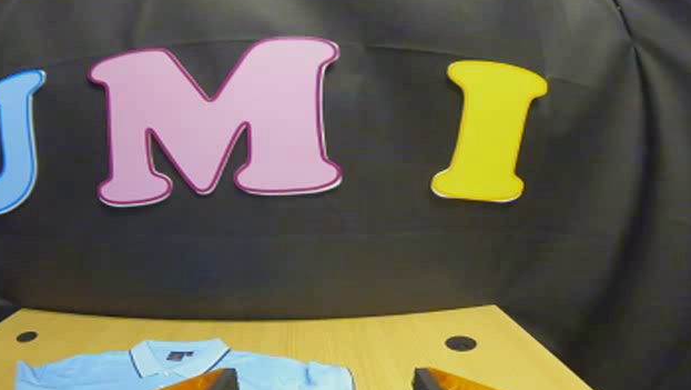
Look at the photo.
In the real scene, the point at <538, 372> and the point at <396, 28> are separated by 653 millimeters, point to point.
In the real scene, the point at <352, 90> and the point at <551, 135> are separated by 387 millimeters, point to point.
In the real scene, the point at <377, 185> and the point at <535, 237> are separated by 372 millimeters, point to point.
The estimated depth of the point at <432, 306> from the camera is 654 millimeters.
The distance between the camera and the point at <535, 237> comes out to 614 millimeters.
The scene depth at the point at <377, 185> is 531 millimeters.
